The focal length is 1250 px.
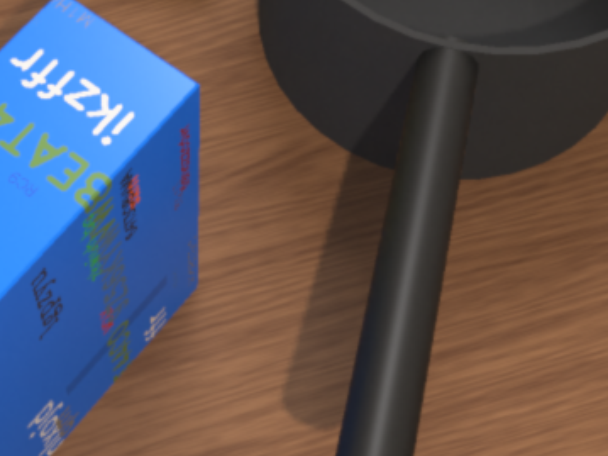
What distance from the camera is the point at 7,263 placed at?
339 mm

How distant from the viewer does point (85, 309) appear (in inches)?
15.79

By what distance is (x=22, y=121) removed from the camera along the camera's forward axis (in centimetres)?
36.0

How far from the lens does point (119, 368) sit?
1.562 feet
